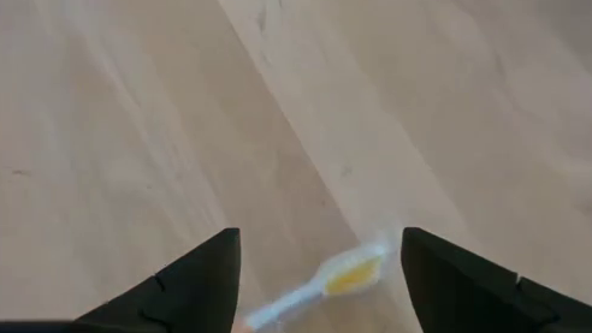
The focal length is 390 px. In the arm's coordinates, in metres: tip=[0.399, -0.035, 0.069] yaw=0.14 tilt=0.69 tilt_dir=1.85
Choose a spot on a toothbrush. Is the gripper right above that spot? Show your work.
Toothbrush: pixel (349, 272)
Going straight down, the gripper lands at: (323, 263)
Error right in the picture ≈ 0.011 m
Error up in the picture ≈ -0.004 m
Picture right, in the arm's axes = (cos(yaw), sin(yaw)) = (cos(0.14), sin(0.14)) = (0.990, 0.140)
Picture up, in the arm's axes = (-sin(yaw), cos(yaw)) = (-0.140, 0.990)
Move = error right × picture right + error up × picture up = 0.011 × (0.990, 0.140) + (-0.004) × (-0.140, 0.990) = (0.011, -0.002) m
New position = tip + move = (0.399, -0.035) + (0.011, -0.002) = (0.410, -0.037) m
Distance to move = √(0.011² + (-0.002)²) = 0.011 m
Lined up (within 0.02 m)? 0.011 < 0.02, so yes
